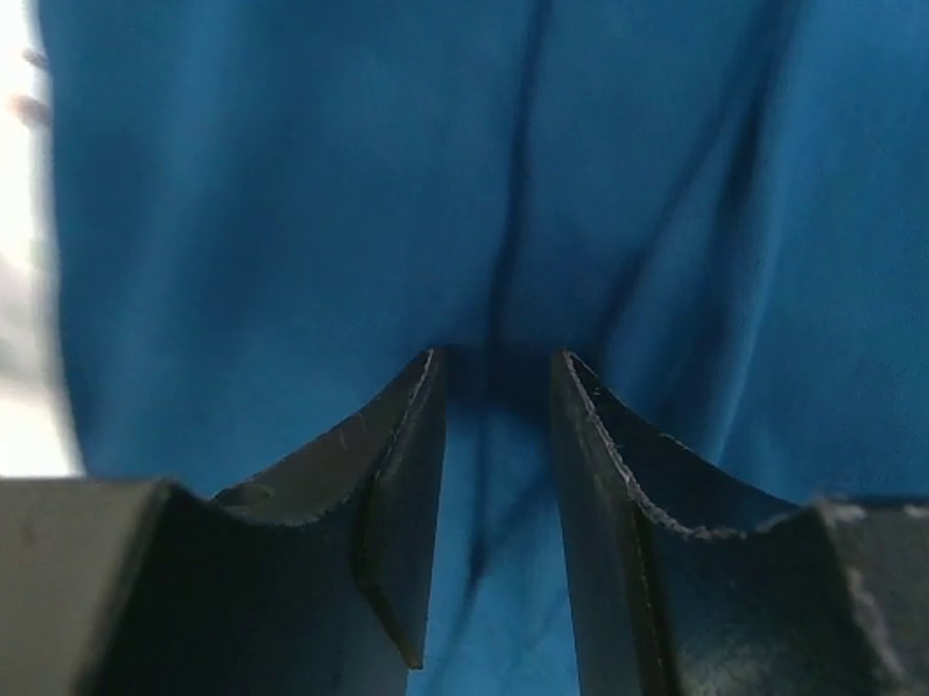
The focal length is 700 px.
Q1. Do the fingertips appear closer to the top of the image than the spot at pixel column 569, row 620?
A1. yep

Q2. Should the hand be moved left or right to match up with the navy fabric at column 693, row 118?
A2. right

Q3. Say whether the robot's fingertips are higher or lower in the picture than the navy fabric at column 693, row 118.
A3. lower

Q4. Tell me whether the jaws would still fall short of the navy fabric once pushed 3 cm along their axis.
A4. nope

